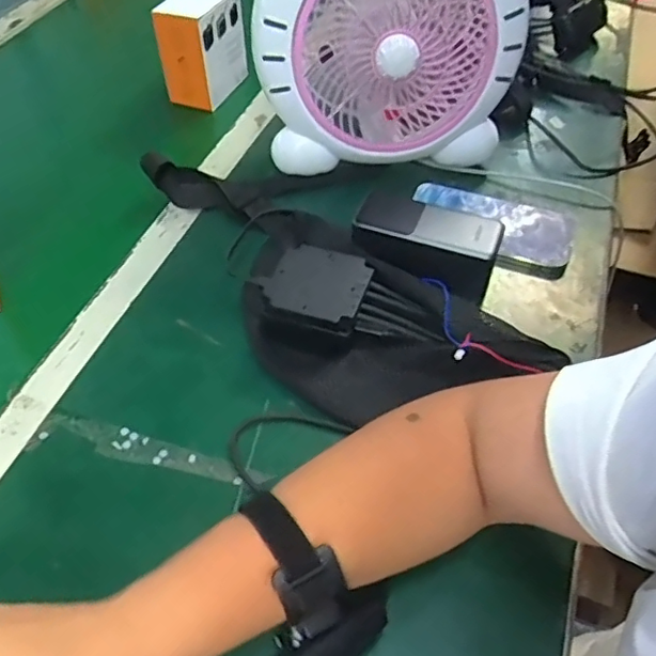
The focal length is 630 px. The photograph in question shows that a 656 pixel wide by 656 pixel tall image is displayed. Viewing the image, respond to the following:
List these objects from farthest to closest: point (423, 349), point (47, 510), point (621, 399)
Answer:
point (423, 349) > point (47, 510) > point (621, 399)

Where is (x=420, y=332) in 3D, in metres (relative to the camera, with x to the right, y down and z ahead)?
(0.073, 0.004, 0.497)

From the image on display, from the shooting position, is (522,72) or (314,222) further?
(522,72)

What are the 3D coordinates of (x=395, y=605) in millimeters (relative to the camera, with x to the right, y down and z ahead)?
(42, 172, 390)

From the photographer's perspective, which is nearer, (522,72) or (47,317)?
(47,317)

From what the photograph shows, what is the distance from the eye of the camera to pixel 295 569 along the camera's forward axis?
328mm

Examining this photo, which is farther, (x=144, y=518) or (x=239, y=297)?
(x=239, y=297)

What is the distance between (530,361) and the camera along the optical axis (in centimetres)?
46.9

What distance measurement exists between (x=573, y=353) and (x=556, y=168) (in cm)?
25.0

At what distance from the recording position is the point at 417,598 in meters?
0.394

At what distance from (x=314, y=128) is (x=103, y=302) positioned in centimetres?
26.8

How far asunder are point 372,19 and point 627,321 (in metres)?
0.572

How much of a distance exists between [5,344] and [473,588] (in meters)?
0.479

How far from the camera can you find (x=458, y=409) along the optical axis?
387 mm

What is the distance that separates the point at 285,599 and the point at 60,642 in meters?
0.109

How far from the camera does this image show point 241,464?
18.33 inches

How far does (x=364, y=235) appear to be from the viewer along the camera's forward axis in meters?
0.573

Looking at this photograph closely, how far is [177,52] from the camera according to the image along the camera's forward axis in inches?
29.12

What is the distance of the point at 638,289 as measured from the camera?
2.714ft

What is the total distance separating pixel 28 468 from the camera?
0.458 m

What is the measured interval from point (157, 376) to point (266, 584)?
0.239m

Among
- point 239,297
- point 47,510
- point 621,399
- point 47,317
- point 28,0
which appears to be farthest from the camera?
point 28,0

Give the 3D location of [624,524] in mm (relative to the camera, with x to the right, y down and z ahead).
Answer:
(136, 90, 288)
